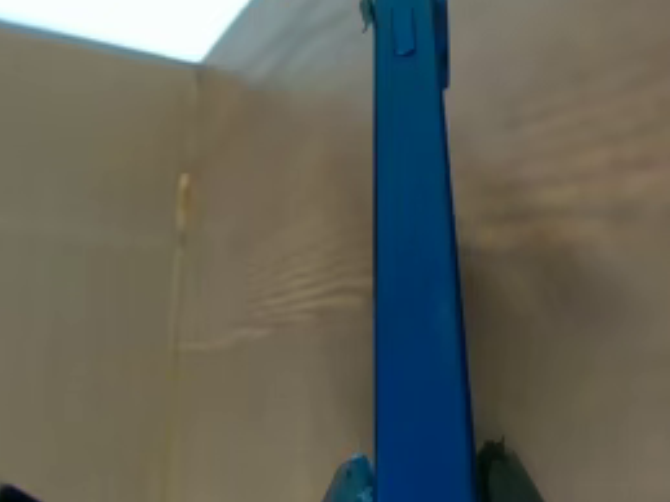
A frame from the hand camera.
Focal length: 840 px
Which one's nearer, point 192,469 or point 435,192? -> Point 435,192
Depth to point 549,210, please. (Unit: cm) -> About 38.3cm
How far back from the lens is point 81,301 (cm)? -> About 90.5cm
